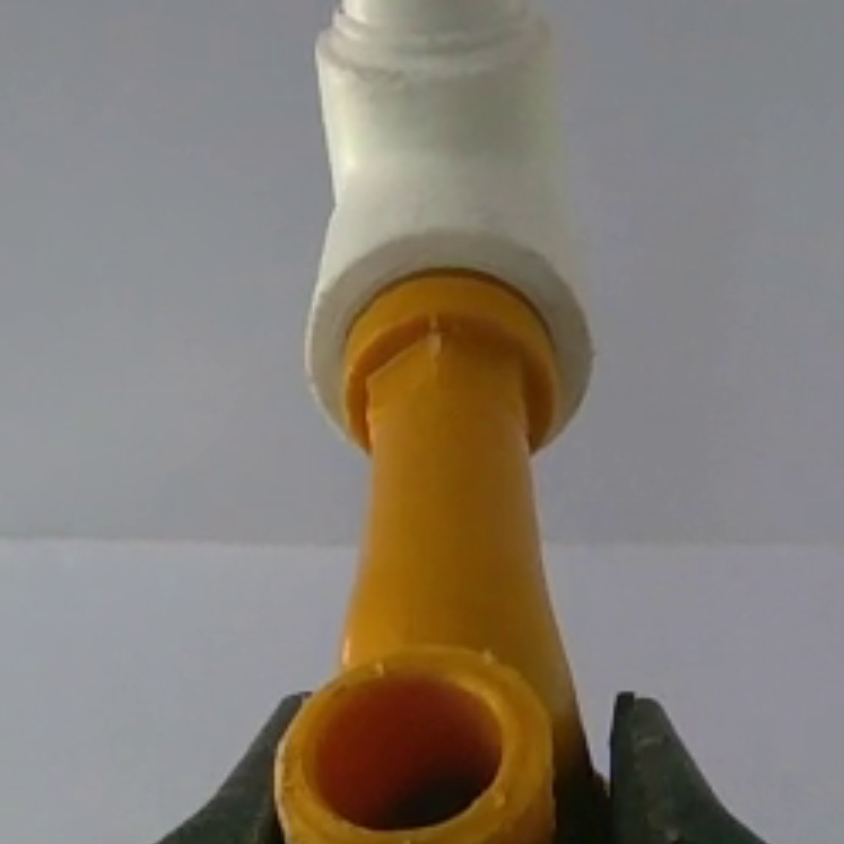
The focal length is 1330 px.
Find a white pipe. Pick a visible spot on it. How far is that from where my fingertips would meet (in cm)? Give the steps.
Where the fingertips would meet: pixel (493, 740), depth ≈ 14.9 cm
White pipe: pixel (435, 55), depth ≈ 17.7 cm
Forward = object depth − fingertip depth = 17.7 − 14.9 = 2.8 cm
Right of the fingertips ≈ -0.9 cm
Down from the fingertips ≈ -8.8 cm
Distance = √(forward² + right² + down²) = √(2.8² + (-0.9)² + (-8.8)²) = 9.3 cm
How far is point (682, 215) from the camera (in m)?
0.706
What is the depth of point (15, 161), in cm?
68.0
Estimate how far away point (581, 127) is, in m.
0.660
